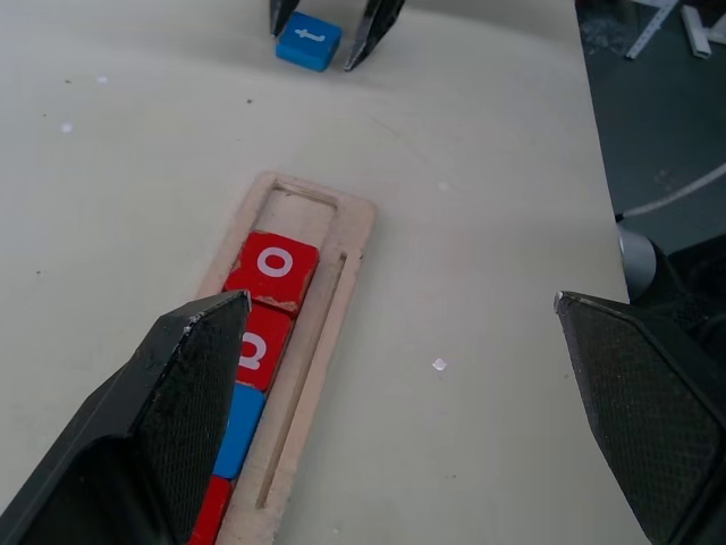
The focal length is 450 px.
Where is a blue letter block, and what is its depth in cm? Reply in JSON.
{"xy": [309, 42], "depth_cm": 25.1}
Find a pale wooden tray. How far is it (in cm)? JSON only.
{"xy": [313, 215], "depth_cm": 21.1}
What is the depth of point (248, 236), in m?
0.191
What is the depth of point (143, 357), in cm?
6.8
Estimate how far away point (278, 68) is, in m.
0.250
